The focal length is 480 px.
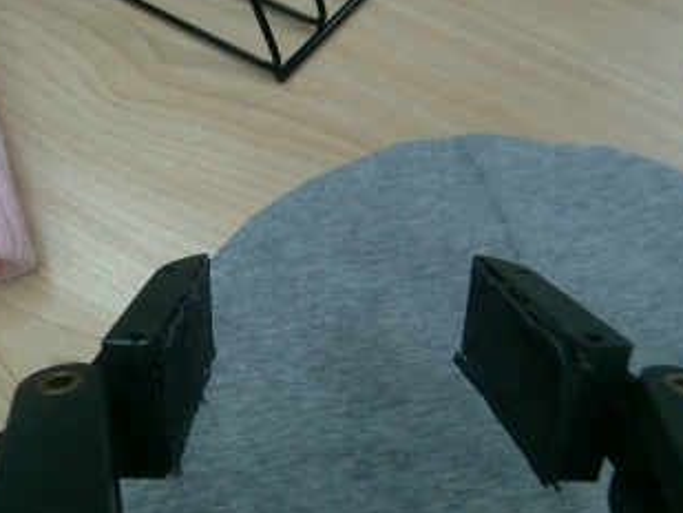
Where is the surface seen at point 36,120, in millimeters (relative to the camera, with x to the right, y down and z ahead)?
(-116, -52, 172)

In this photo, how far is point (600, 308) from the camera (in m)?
0.152

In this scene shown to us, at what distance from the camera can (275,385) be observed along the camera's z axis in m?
0.132

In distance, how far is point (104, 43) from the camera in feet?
0.634

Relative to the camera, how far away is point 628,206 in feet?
0.551

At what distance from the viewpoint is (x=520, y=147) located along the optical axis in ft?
0.580

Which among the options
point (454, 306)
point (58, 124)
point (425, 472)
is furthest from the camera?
point (58, 124)

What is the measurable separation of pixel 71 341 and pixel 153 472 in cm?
8.5

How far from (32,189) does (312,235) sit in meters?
0.100

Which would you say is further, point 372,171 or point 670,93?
point 670,93

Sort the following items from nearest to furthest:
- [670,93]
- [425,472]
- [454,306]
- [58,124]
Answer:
[425,472] → [454,306] → [58,124] → [670,93]

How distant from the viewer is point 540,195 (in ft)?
0.555

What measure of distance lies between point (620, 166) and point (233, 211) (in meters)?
0.134

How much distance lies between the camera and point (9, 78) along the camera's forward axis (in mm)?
180

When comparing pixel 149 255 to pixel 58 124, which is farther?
pixel 58 124

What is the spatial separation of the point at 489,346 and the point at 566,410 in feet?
0.077

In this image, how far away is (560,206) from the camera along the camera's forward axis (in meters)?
0.168

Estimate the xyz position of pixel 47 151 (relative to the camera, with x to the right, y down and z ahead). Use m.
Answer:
(-0.107, -0.038, 0.165)

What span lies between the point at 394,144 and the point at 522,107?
60 mm

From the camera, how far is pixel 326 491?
0.399 feet

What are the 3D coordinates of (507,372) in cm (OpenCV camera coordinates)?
(2.9, 2.1, 8.8)

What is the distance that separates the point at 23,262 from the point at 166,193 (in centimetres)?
5.0

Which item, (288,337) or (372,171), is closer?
(288,337)
